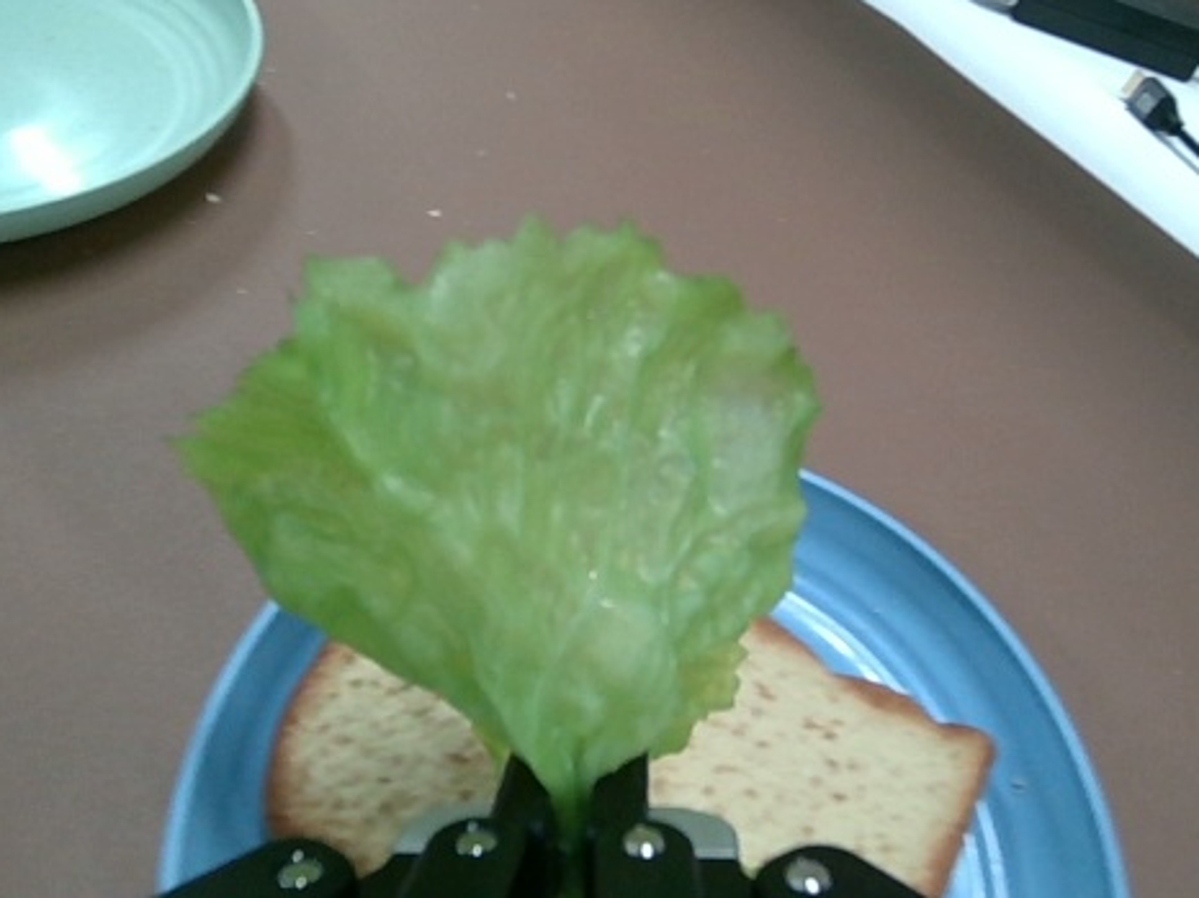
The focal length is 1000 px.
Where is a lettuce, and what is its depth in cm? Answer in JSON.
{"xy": [508, 469], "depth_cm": 13.3}
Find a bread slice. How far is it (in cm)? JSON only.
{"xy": [822, 755], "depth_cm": 22.2}
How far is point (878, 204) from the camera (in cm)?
40.6
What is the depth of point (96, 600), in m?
0.23
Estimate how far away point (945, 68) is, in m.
0.49
